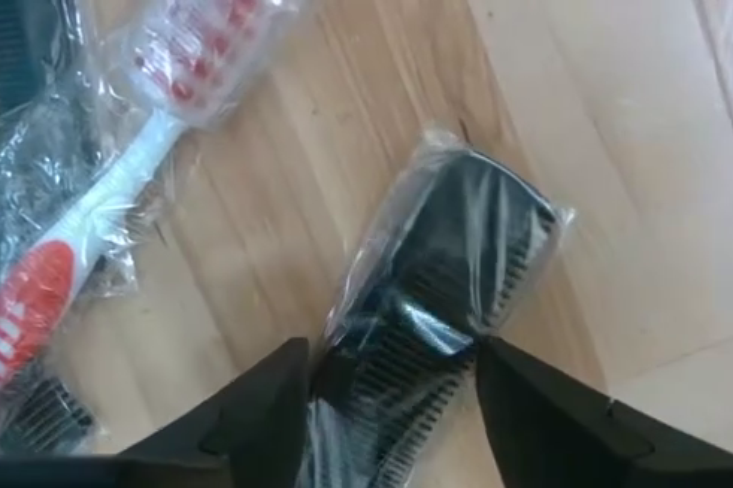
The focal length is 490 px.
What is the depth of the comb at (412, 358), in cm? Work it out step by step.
Real size ≈ 2.5 cm
Edges: (342, 315), (458, 387)
Size in pixels = √((458 - 342)² + (387 - 315)²) = 137 px
Distance from the camera = focal length × real size / size in pixels = 490 × 2.5 / 137 = 8.9 cm
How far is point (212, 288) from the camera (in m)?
0.09
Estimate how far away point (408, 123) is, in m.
0.08
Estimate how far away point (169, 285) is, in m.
0.09
